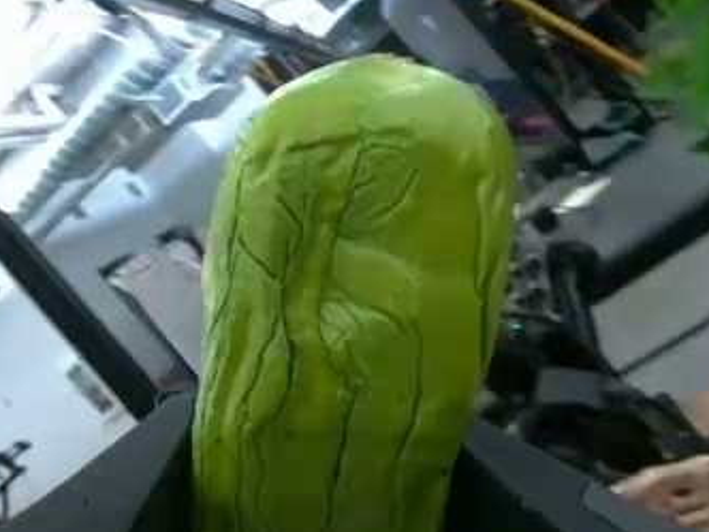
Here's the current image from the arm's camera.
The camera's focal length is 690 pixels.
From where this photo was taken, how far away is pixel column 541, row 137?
Its depth is about 1077 mm.

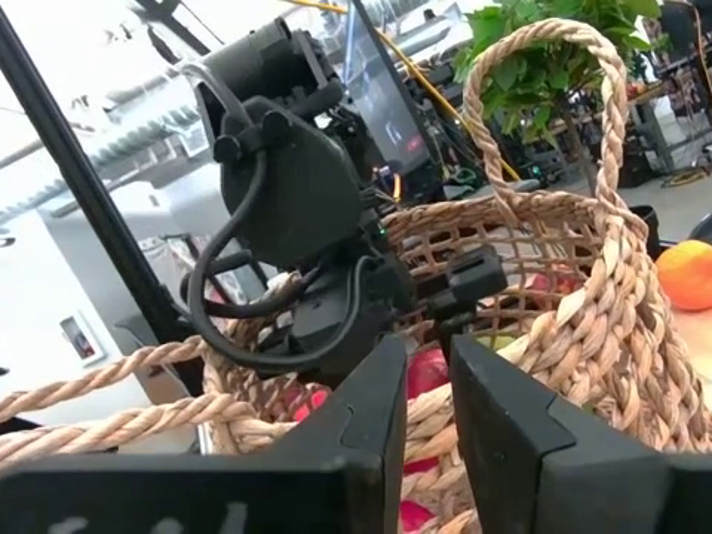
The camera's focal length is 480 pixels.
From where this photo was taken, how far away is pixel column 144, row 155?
Its depth is about 5041 mm.

